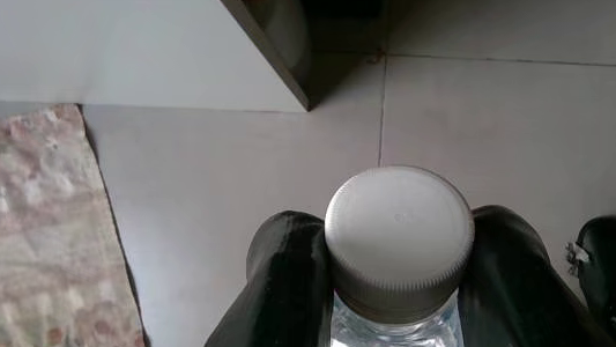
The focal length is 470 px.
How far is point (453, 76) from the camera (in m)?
0.661
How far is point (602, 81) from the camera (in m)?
0.655
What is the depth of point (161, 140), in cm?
69.7
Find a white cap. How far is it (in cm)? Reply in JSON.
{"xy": [399, 224], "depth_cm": 8.4}
